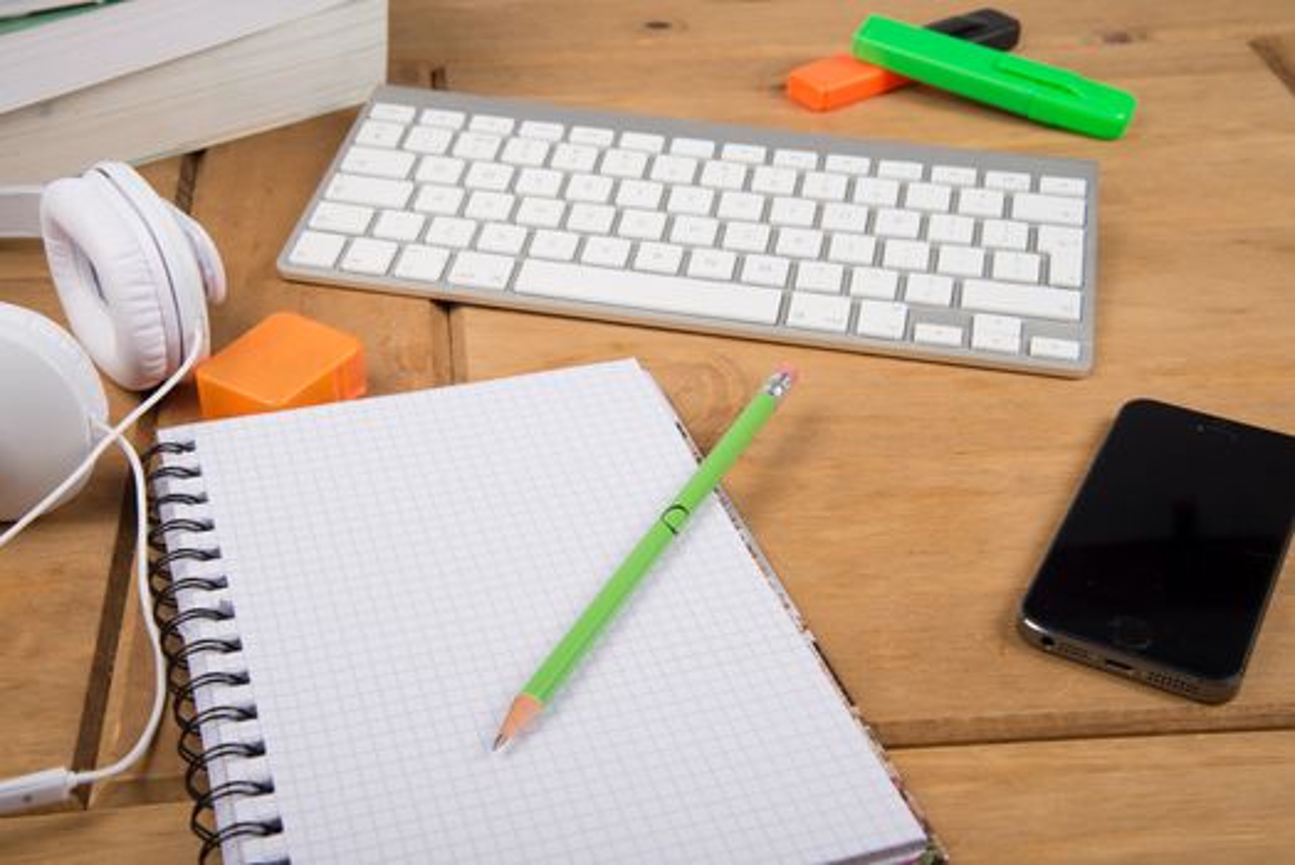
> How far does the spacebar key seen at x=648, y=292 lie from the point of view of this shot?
82.2 centimeters
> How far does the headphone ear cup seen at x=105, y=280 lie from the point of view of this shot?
74.4 centimeters
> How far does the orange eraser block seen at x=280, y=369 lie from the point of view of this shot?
77.2 centimeters
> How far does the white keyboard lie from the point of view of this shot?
84.9 centimeters
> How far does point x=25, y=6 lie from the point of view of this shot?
83.7 centimeters
